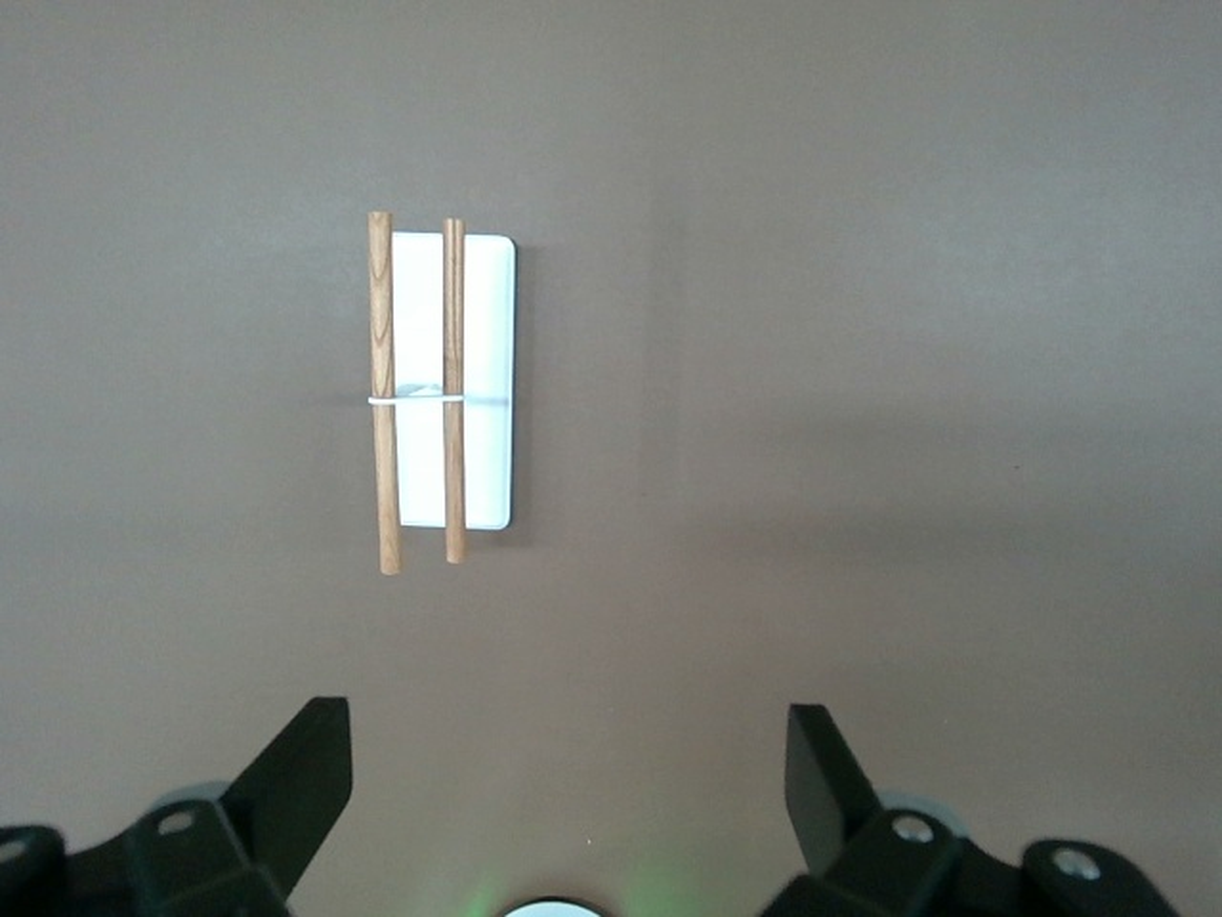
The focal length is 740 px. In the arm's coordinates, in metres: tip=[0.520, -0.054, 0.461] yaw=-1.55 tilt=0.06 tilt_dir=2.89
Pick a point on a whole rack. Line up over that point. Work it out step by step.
Whole rack: at (443, 394)
Going straight down, the gripper lands at: (614, 459)
Offset right in the picture ≈ -0.115 m
Offset up in the picture ≈ 0.061 m
Picture right, in the arm's axes = (cos(yaw), sin(yaw)) = (cos(-1.55), sin(-1.55)) = (0.021, -1.000)
Picture up, in the arm's axes = (-sin(yaw), cos(yaw)) = (1.000, 0.021)
Move = offset right * picture right + offset up * picture up = -0.115 * (0.021, -1.000) + 0.061 * (1.000, 0.021) = (0.059, 0.116) m
Goal = tip + move = (0.520, -0.054) + (0.059, 0.116) = (0.579, 0.062) m
Distance to move = sqrt(0.059^2 + 0.116^2) = 0.130 m
Lined up already (within 0.02 m)? 0.130 >= 0.02, so no
